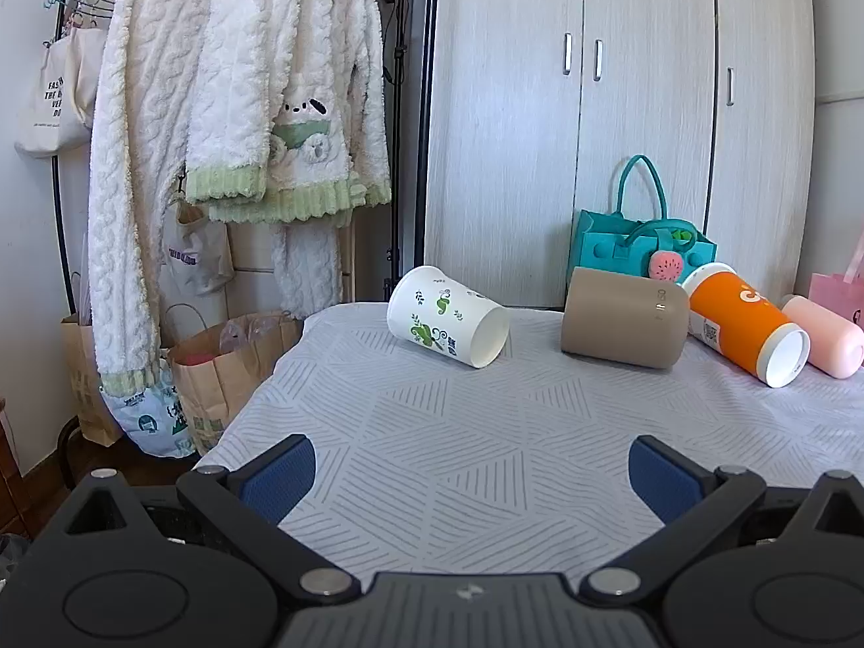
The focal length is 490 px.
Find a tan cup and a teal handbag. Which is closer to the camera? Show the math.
Tan cup: at (619, 318), depth ≈ 37.7 cm
Teal handbag: at (609, 243), depth ≈ 89.7 cm
Depths: 37.7 < 89.7
Answer: tan cup
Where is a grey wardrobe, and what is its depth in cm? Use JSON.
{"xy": [590, 44], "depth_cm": 94.1}
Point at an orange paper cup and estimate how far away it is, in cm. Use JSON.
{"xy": [732, 318], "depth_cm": 40.2}
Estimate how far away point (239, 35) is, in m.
0.53
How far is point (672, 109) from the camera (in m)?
0.99
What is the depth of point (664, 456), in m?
0.12
